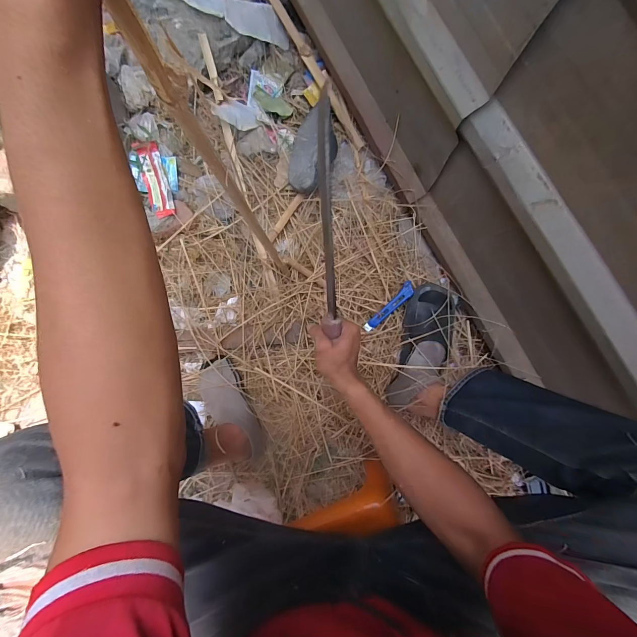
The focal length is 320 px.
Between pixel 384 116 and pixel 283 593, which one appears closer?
pixel 283 593

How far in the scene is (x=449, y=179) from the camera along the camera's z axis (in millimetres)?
665

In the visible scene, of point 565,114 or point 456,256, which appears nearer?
point 565,114

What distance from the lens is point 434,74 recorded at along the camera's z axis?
1.779 ft

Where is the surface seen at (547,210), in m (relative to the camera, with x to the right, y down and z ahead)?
(0.355, -0.168, 0.493)

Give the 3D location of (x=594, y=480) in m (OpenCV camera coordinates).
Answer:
(0.362, 0.212, 0.415)

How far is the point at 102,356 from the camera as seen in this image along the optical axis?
185mm

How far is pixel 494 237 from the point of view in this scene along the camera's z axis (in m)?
0.630

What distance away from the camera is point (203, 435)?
56.2 centimetres

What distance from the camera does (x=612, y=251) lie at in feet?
1.474

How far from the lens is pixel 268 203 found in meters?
0.815

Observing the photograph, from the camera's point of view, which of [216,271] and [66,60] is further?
[216,271]

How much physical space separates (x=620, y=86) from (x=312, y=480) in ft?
2.729

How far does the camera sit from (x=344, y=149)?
84.4 cm

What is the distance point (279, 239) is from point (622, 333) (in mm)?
686

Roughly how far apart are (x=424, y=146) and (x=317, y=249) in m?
0.320

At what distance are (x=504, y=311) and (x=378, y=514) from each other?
495 mm

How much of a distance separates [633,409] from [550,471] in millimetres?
180

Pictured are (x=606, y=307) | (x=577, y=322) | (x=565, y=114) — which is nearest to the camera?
(x=565, y=114)

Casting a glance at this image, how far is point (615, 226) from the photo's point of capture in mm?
434

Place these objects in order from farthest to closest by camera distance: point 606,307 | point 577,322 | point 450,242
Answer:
point 450,242 > point 577,322 > point 606,307

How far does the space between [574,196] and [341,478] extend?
706mm

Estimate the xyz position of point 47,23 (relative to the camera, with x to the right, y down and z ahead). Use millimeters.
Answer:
(-107, -116, 125)
